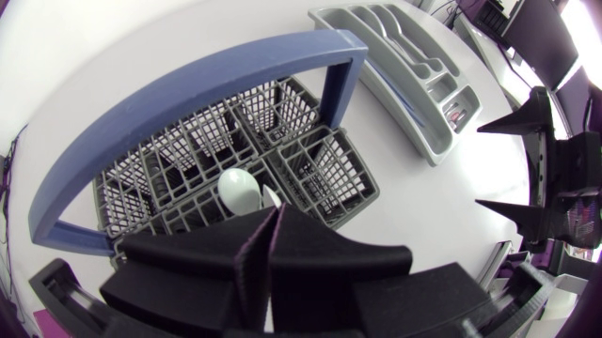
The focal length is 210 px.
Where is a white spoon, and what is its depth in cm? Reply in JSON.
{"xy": [239, 191], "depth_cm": 11.0}
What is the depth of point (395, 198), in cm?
27.7
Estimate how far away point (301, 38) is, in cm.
7.8
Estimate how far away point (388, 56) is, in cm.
33.8
